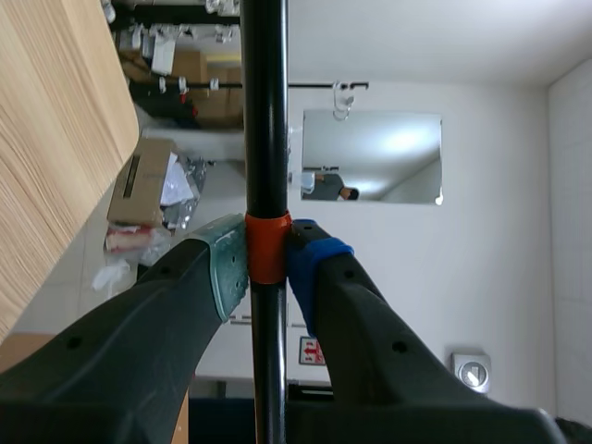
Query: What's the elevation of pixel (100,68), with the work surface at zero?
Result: 0 mm.
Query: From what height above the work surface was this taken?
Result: 265 mm.
